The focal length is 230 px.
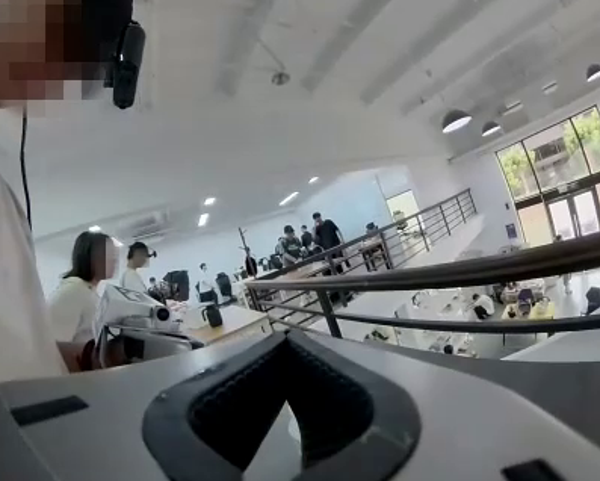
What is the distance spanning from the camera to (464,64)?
2545 millimetres

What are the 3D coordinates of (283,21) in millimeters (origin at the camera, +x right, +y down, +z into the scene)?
(-144, -2200, 1732)

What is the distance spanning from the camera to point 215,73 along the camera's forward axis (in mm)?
2094

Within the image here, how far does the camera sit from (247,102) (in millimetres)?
2683

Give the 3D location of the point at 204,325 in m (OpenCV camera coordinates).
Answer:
(-0.908, 0.834, 2.037)

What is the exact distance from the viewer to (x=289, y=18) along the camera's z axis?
1713mm

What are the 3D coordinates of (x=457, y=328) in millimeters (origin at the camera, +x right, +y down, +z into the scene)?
(542, 310, 685)

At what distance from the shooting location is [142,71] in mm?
1626

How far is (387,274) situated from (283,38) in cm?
258.1

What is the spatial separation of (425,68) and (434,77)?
0.337 metres

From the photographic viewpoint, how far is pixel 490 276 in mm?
486

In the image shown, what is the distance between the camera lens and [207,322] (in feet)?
6.724

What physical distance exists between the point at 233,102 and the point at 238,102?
6.1 cm

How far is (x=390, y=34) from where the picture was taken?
81.17 inches

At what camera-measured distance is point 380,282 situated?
2.934ft
